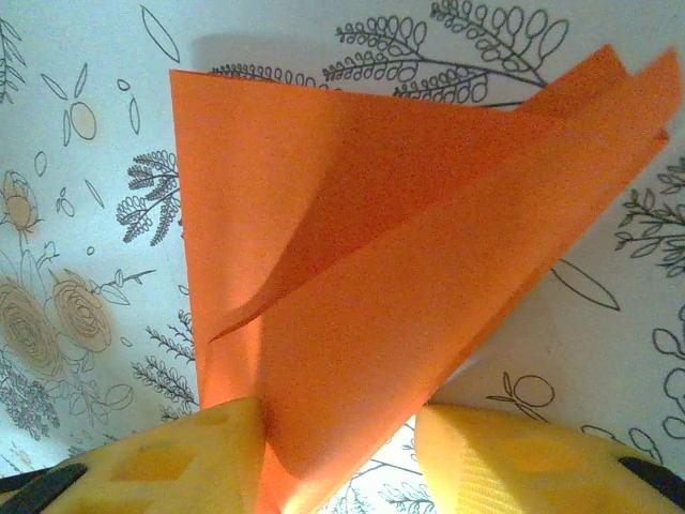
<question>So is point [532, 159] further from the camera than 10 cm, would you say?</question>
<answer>no</answer>
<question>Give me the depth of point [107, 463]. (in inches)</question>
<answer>around 2.5 in</answer>
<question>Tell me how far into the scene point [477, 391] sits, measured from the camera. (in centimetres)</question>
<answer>around 8.1 cm</answer>
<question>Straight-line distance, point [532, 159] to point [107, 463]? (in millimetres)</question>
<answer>around 79 mm</answer>
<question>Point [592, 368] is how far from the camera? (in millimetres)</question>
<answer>around 70 mm</answer>
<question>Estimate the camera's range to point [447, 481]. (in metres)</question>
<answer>around 0.081 m</answer>
